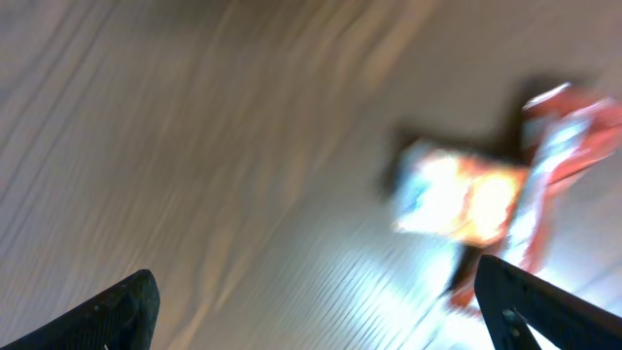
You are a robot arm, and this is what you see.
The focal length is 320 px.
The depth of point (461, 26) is 21.7 cm.
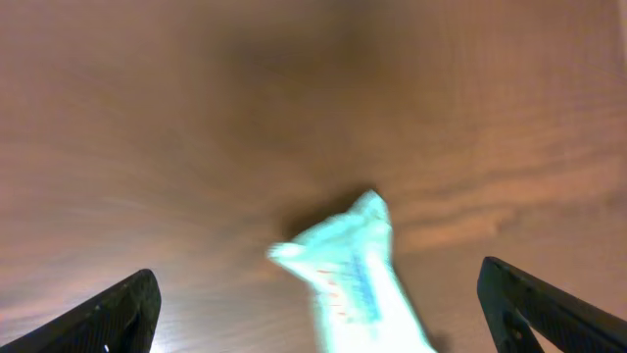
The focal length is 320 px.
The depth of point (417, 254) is 24.2 cm.
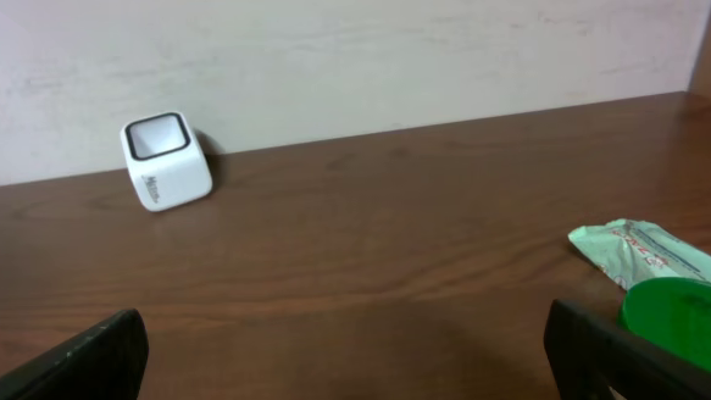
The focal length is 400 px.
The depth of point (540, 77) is 58.9 cm.
